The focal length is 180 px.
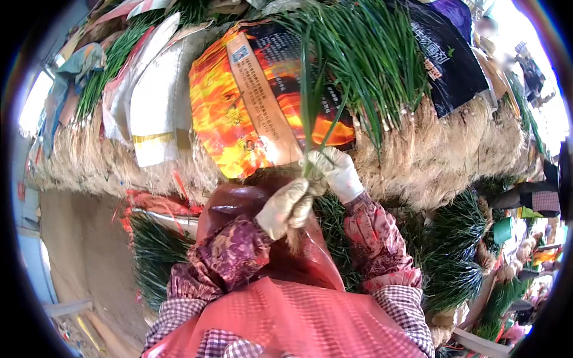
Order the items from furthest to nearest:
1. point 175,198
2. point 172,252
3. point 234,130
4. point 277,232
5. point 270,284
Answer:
point 175,198 > point 172,252 > point 234,130 > point 277,232 > point 270,284

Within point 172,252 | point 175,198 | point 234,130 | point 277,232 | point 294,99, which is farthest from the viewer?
point 175,198

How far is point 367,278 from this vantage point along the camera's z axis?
0.313 m

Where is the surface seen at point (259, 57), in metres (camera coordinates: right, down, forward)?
(-0.079, -0.289, 0.363)

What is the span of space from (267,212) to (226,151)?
0.191 metres

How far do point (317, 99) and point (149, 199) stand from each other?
2.840 feet

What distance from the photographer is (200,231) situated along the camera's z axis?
41.0 cm

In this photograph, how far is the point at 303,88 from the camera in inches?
12.95

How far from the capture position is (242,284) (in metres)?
0.325

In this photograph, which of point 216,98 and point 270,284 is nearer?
point 270,284

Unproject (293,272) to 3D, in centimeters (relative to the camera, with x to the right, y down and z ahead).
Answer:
(0.1, 20.9, 36.8)

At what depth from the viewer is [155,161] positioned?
1.277 feet

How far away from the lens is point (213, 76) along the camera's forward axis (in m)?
0.395

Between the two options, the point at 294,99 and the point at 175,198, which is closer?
the point at 294,99

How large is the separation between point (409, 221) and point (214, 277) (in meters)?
0.970

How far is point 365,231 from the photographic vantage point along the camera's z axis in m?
0.300

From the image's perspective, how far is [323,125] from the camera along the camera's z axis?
370 millimetres

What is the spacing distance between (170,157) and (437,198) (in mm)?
1134

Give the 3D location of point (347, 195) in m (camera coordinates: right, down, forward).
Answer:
(0.098, 0.032, 0.319)

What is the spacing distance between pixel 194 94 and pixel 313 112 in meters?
0.341

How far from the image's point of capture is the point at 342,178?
31.4 centimetres

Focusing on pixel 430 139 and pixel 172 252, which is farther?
pixel 172 252

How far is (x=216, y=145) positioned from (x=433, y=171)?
0.753 metres
